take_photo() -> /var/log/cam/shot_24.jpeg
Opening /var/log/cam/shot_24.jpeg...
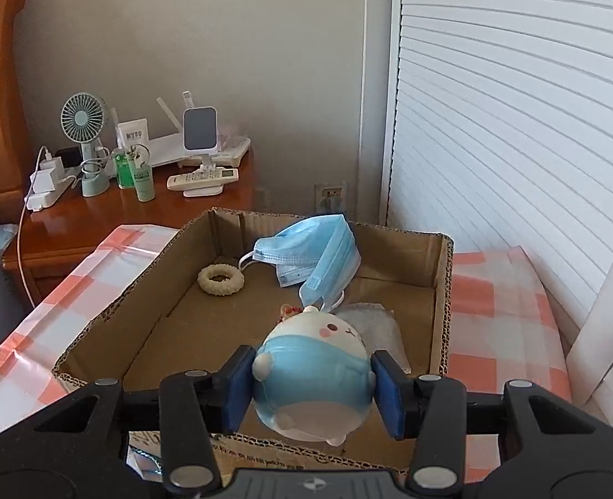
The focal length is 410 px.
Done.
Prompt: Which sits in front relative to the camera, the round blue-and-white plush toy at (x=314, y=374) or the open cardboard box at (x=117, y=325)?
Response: round blue-and-white plush toy

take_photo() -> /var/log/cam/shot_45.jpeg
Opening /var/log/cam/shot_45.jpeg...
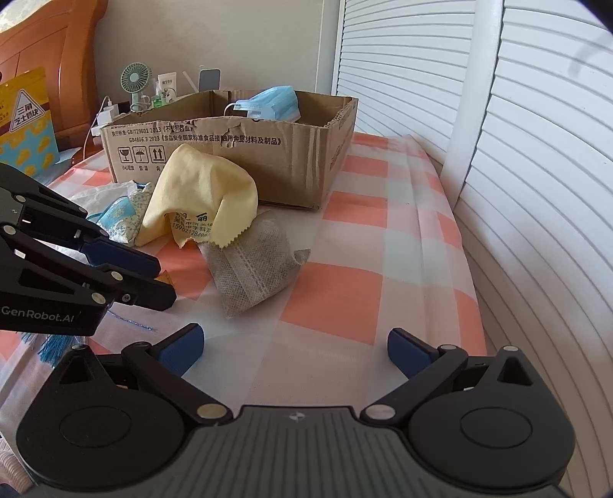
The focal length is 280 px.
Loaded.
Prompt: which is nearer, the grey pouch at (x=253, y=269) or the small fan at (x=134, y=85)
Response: grey pouch

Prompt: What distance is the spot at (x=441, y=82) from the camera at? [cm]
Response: 36.1

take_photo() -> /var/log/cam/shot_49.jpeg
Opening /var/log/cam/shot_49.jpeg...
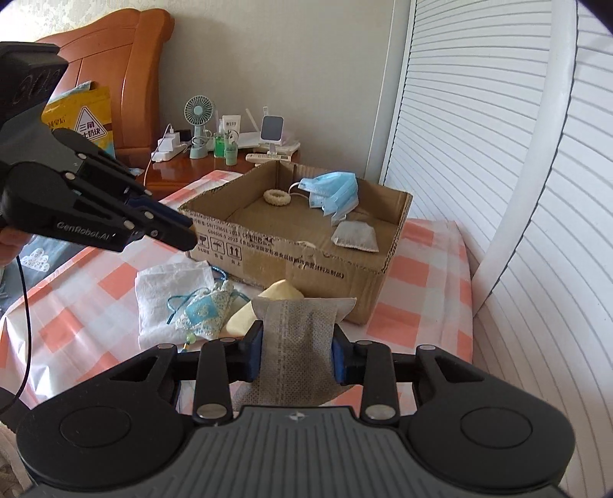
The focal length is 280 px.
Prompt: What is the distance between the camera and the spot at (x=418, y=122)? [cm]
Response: 71.7

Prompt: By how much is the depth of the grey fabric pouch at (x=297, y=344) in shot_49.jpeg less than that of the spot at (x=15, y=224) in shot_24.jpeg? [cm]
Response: 61.4

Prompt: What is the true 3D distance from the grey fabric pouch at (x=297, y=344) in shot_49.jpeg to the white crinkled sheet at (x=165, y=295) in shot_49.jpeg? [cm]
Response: 23.0

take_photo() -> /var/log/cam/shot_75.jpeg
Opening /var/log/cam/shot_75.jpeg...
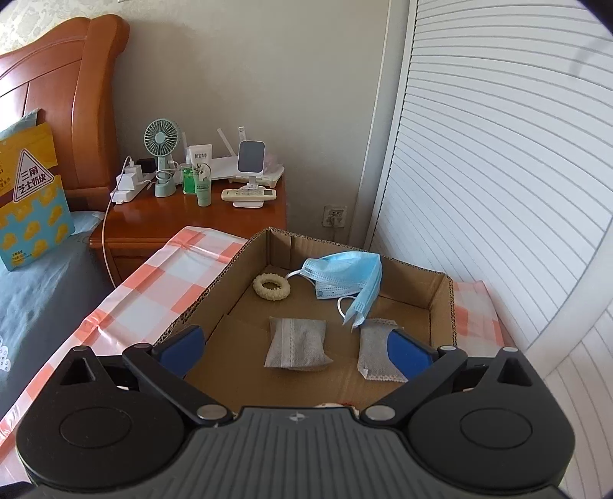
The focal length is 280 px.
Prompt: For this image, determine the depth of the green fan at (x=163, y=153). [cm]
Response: 65.9

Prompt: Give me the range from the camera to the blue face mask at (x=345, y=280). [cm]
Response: 34.2

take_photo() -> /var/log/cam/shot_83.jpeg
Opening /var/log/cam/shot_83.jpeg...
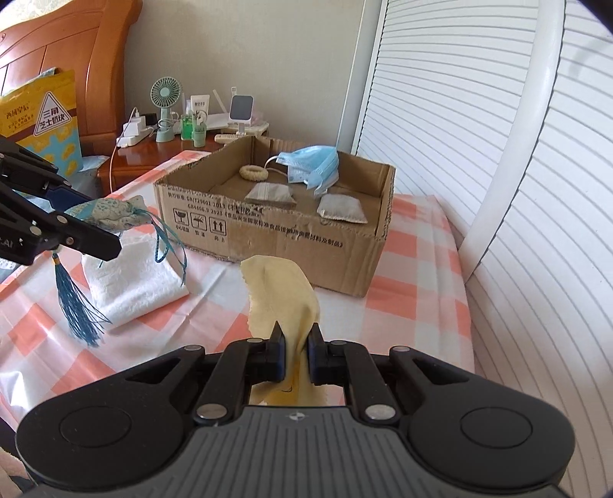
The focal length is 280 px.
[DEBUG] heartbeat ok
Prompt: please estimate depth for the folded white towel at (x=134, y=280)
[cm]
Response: 25.7

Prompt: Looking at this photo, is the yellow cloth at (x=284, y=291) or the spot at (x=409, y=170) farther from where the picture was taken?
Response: spot at (x=409, y=170)

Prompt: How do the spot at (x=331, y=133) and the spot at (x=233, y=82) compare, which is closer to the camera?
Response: spot at (x=233, y=82)

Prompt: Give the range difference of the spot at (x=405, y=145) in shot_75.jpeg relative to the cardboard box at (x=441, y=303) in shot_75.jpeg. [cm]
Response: 41.8

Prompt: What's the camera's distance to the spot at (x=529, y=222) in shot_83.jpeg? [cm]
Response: 26.8

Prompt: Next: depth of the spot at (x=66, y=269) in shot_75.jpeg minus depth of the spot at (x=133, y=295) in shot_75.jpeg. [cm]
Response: 14.4

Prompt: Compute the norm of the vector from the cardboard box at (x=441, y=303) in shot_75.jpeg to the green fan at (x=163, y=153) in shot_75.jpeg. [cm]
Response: 71.9

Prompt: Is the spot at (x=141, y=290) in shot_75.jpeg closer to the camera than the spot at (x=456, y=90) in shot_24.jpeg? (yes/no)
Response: Yes.

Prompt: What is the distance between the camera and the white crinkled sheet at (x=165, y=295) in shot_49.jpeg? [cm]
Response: 29.9

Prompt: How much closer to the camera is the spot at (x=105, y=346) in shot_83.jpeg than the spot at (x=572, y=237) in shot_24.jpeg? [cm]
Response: 16.9

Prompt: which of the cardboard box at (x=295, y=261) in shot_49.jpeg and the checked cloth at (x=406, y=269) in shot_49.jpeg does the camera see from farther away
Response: checked cloth

